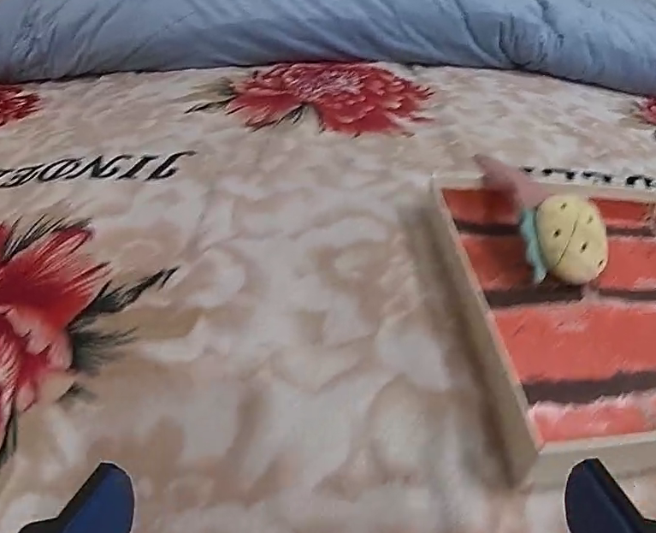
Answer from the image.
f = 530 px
The surface at (351, 155) or the surface at (652, 465): which one is farther away from the camera?
Answer:
surface at (351, 155)
The surface at (34, 256) or the surface at (477, 520): which one is farther away from the camera?
Answer:
surface at (34, 256)
The surface at (137, 444) or the surface at (285, 225): which one is farther away from the camera?
Answer:
surface at (285, 225)
camera to the surface at (203, 201) distance pls
(Unit: cm) A rough figure will do.
Answer:
42
how far apart the surface at (285, 225) and the surface at (137, 444)
(Unit: cm) A rough figure will do.
Answer:
20
I'd like to know the distance between the surface at (652, 465) and the surface at (351, 155). (Unit: cm) A rough figure will do.
Answer:
37
